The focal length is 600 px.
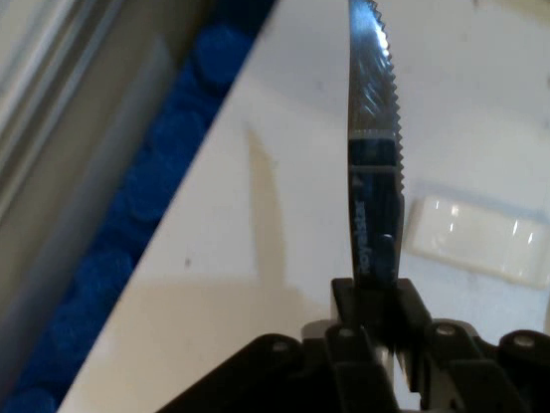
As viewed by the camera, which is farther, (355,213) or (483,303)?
(483,303)

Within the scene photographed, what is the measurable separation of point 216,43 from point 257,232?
12.20 inches

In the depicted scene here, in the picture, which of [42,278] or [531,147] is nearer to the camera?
[531,147]

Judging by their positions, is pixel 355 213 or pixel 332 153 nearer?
pixel 355 213

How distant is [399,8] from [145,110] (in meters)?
0.353

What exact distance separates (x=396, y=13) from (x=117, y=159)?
37.0cm

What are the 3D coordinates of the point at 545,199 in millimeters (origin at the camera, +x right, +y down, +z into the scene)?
(149, -4, 338)

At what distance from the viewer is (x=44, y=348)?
0.579 m

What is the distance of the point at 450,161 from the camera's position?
34.8 centimetres

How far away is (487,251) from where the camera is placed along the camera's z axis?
32.4 centimetres

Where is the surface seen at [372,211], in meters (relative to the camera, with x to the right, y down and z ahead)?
(0.028, 0.001, 0.171)

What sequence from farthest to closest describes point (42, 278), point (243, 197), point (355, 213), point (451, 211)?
point (42, 278)
point (243, 197)
point (451, 211)
point (355, 213)

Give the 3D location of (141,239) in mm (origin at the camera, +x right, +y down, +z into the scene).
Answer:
(-128, 32, 577)

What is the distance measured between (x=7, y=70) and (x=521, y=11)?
1.128 feet

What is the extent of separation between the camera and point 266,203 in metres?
0.358

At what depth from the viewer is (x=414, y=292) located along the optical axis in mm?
168

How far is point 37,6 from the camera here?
42.7 cm

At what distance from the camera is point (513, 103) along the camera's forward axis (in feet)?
1.140

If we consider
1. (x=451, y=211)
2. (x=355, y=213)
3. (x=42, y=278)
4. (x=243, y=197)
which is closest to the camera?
(x=355, y=213)

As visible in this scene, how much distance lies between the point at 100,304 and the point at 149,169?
0.137m

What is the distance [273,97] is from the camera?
1.202 feet

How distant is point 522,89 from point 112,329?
276mm

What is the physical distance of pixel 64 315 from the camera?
0.577m
